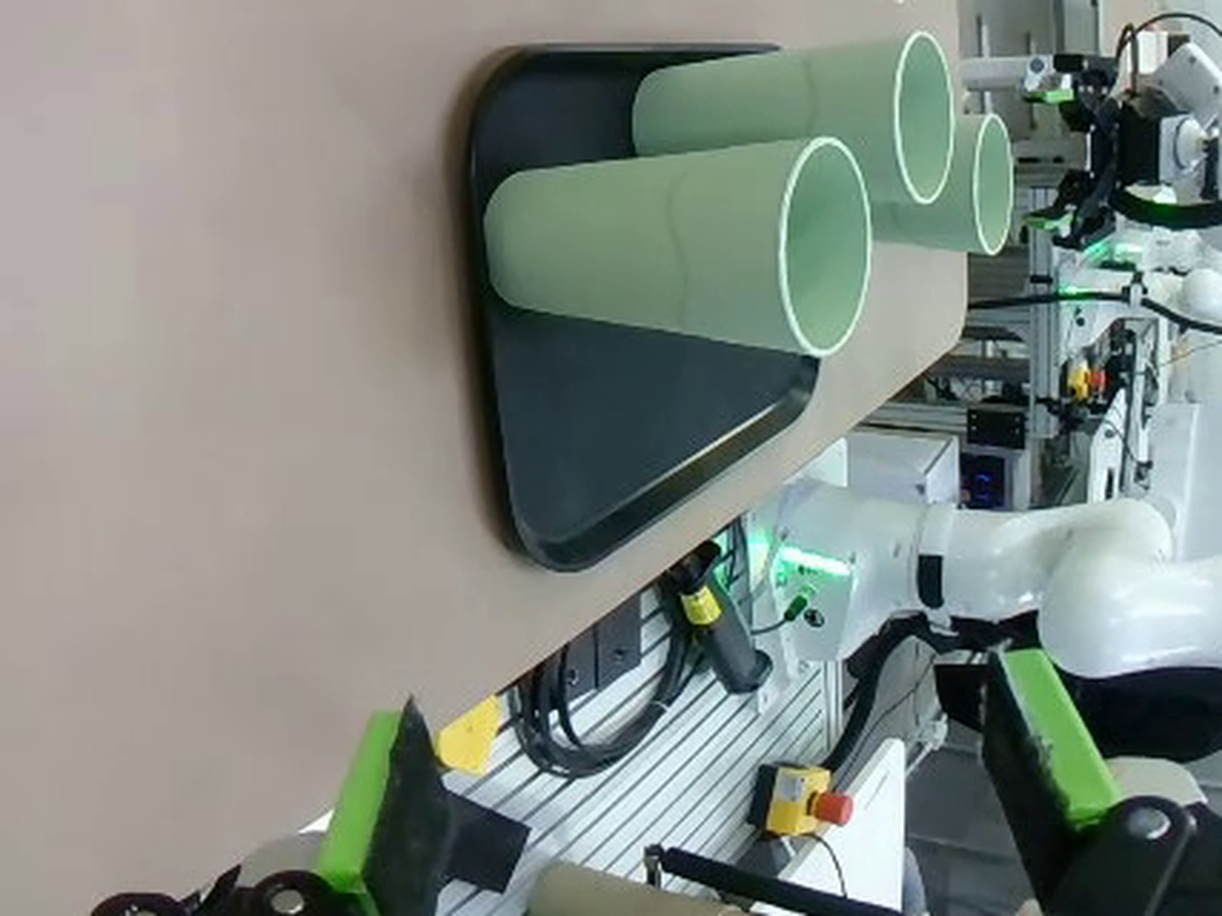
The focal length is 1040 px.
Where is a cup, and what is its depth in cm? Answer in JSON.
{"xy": [882, 95], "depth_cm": 47.0}
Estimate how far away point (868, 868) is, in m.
1.206
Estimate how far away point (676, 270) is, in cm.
40.2
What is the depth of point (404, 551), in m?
0.427
